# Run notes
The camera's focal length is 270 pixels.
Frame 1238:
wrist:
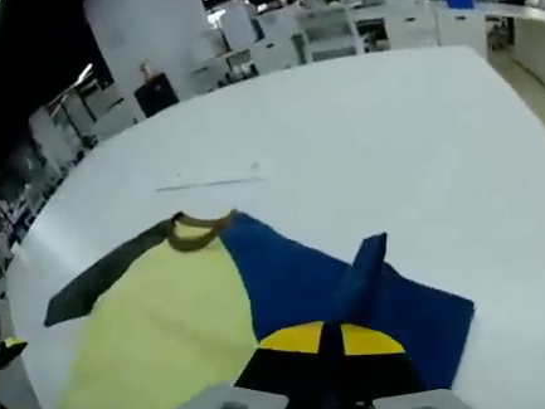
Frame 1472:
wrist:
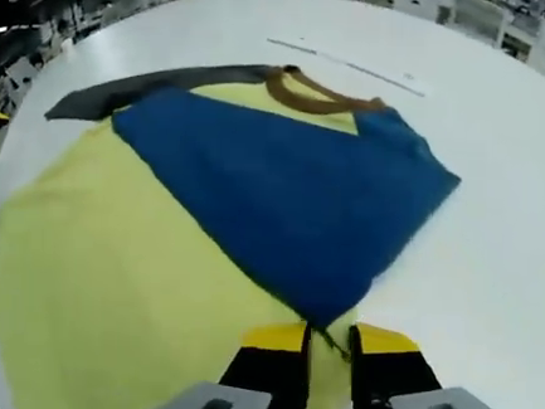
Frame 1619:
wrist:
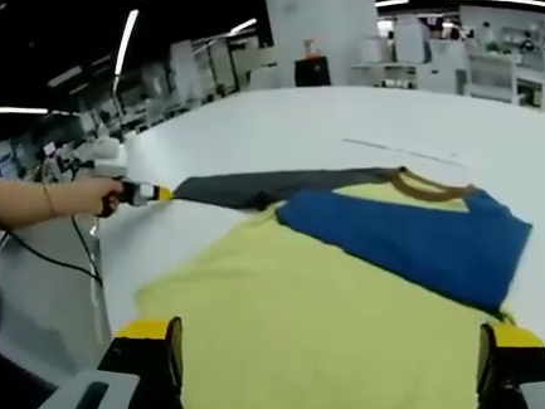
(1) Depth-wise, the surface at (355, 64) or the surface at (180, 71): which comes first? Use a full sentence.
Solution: The surface at (355, 64) and the surface at (180, 71) differ in depth, and the closer of them is the surface at (355, 64).
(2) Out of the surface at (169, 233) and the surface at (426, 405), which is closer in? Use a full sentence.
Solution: Of the surface at (426, 405) and the surface at (169, 233), the one nearer the lens is the surface at (426, 405).
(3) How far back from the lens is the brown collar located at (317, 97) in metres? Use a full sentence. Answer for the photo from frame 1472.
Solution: Measured from the camera, the brown collar located at (317, 97) is 0.246 metres away.
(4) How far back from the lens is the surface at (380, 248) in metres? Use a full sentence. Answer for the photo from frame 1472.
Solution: The distance between the camera and the surface at (380, 248) comes out to 0.136 metres.
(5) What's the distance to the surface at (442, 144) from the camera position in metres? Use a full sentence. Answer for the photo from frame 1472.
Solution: The z-distance from the camera to the surface at (442, 144) is 0.199 metres.
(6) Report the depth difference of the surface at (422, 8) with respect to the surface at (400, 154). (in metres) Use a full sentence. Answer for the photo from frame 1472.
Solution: Relative to the camera, the surface at (422, 8) is deeper than the surface at (400, 154) by 1.236 metres.
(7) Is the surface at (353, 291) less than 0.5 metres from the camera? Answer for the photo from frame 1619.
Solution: Yes
